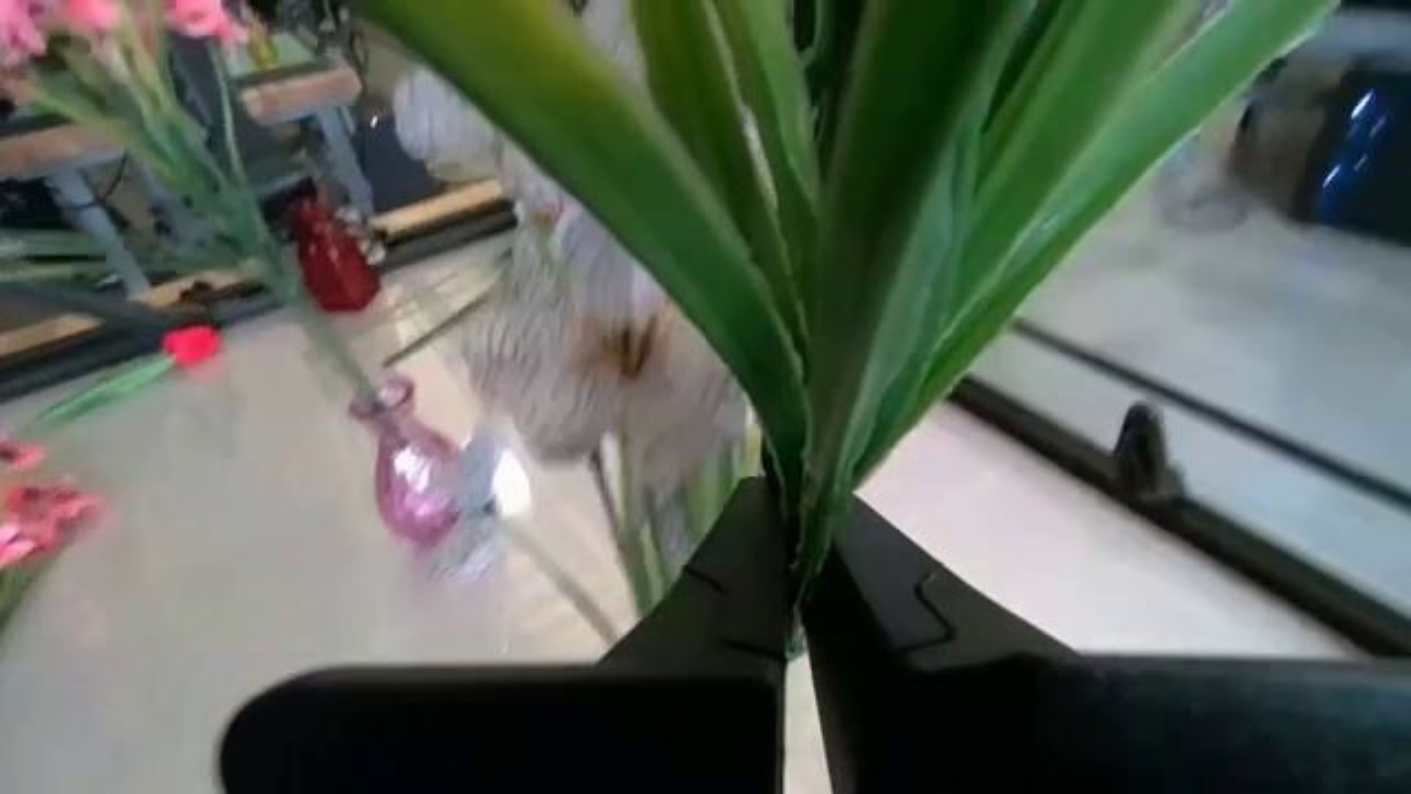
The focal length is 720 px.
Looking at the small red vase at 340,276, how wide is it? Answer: approx. 6.2 cm
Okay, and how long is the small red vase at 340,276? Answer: approx. 12.2 cm
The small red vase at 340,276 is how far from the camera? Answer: approx. 72.5 cm
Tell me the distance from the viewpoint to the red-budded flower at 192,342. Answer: approx. 69.1 cm
